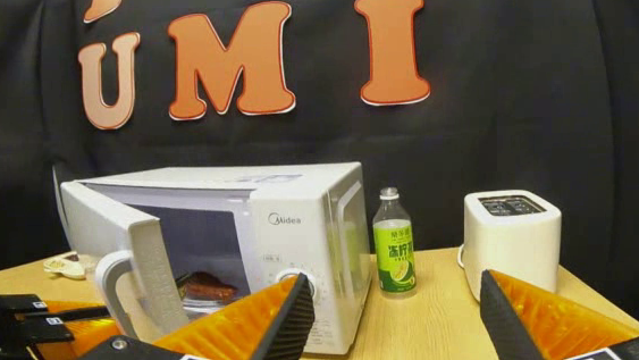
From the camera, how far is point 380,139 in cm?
75.3

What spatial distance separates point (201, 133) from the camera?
0.85 meters

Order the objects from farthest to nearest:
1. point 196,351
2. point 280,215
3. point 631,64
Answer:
point 631,64 → point 280,215 → point 196,351

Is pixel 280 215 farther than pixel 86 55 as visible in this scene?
No

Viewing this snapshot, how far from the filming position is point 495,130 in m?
0.69

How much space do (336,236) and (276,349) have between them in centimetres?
27.5

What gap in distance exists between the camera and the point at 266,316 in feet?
0.42

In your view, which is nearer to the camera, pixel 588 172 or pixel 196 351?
pixel 196 351

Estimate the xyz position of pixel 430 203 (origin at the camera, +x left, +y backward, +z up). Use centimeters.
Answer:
(-23.6, -75.2, -6.3)

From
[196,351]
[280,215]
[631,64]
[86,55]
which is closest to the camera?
[196,351]

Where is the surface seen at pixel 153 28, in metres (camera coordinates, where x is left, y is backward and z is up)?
(0.485, -0.848, 0.439)

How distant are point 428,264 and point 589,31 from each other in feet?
2.31

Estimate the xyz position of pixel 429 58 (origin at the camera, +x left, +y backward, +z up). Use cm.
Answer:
(-23.1, -70.0, 29.2)

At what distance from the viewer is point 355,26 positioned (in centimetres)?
72.4

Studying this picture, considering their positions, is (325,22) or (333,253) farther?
(325,22)

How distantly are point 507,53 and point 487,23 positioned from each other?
0.302 ft

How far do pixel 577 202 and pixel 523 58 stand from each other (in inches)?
15.67

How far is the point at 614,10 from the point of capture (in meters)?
0.53

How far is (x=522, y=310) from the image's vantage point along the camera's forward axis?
11.0 cm

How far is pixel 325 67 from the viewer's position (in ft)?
2.48

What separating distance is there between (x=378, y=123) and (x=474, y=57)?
0.881 ft

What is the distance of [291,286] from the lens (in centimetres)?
15.2

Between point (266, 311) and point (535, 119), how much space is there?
29.28 inches
